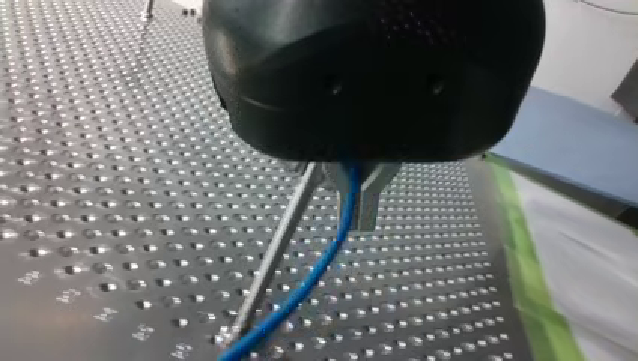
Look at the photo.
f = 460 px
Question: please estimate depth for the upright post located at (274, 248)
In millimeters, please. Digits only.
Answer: 211

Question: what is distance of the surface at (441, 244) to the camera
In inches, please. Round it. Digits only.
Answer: 17

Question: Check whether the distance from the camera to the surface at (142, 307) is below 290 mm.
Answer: Yep.

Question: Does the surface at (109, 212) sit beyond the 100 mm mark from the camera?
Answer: Yep.

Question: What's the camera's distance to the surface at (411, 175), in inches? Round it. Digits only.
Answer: 22

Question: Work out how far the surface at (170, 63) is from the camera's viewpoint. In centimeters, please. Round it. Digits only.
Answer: 55

